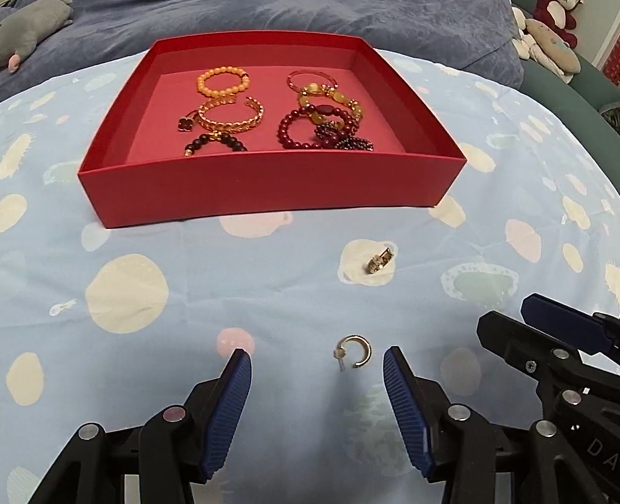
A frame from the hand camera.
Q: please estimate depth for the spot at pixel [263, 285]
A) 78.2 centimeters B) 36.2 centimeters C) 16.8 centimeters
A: C
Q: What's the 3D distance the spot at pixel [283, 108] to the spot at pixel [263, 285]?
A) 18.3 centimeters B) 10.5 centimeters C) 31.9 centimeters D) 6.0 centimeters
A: A
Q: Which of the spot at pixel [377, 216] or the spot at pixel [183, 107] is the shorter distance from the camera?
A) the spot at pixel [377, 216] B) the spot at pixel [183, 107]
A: A
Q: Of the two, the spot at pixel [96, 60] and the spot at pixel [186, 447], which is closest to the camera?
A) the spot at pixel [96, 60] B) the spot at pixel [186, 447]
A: B
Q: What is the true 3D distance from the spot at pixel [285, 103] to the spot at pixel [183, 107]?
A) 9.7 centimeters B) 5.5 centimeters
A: A
